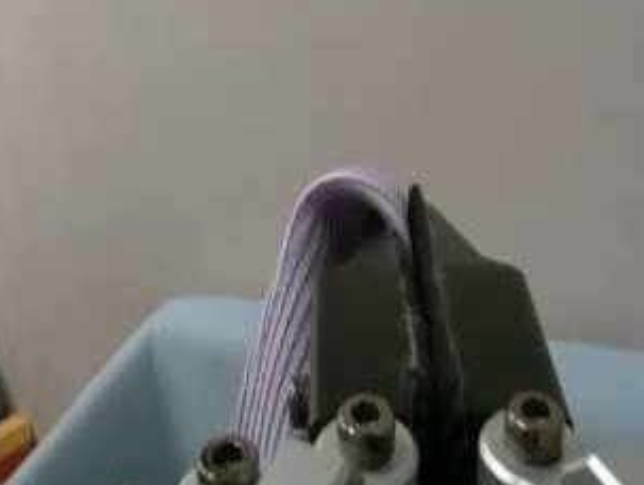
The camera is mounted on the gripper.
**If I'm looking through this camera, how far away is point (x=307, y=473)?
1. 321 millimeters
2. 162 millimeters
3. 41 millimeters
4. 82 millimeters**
4

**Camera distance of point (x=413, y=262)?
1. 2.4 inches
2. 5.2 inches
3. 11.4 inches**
2

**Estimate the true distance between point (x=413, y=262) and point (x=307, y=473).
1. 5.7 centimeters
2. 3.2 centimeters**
1

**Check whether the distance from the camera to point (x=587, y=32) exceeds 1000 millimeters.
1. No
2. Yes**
1

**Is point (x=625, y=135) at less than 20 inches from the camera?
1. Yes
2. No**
2

